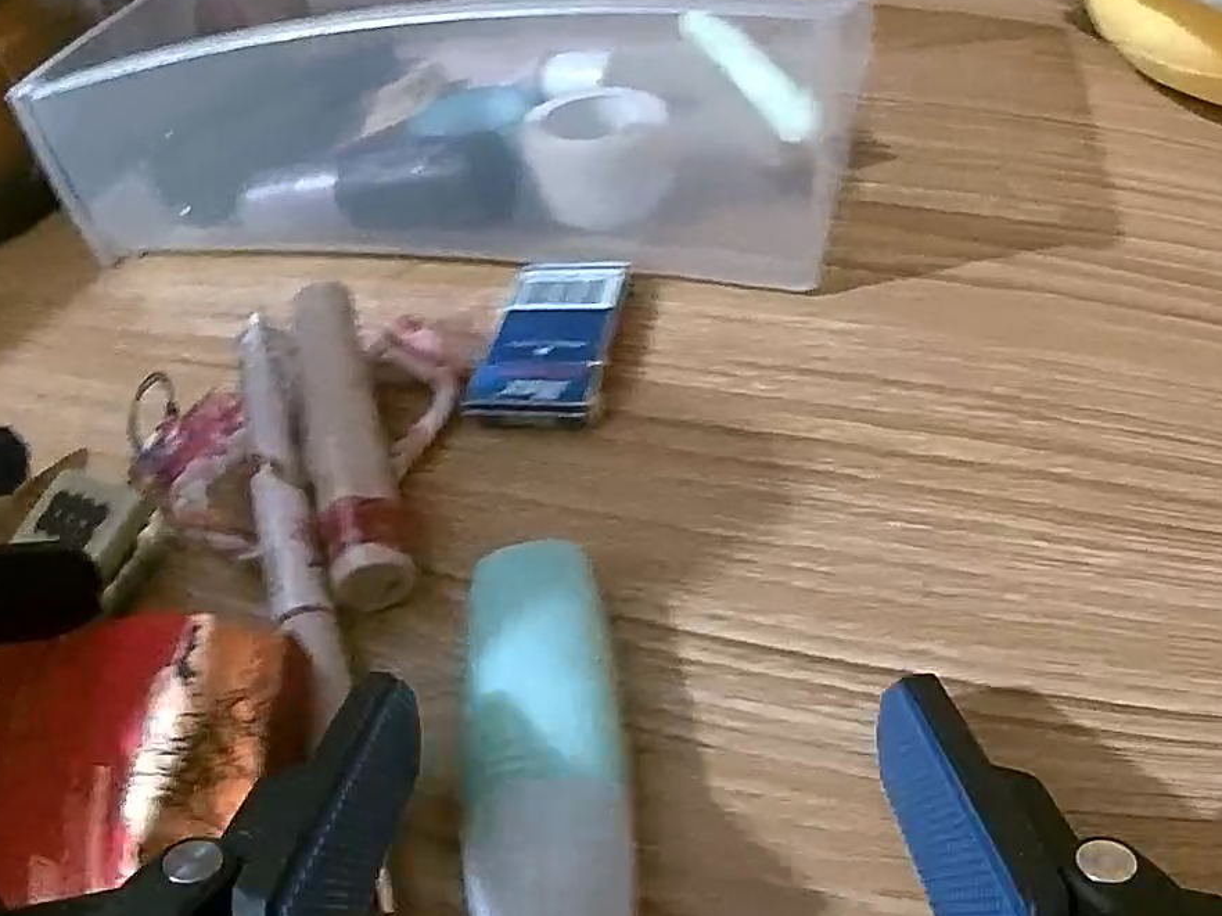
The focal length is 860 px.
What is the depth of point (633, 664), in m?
0.141
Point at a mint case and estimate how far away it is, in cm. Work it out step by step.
Pixel: (549, 751)
Endpoints: (460, 768), (630, 758)
Apparent size = √((630 - 460)² + (768 - 758)²) = 170 px
Physical size ≈ 2.5 cm
Distance from the camera = focal length · physical size / apparent size = 860 · 2.5 / 170 = 12.6 cm
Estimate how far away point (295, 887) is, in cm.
7.0
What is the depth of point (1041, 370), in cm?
17.2
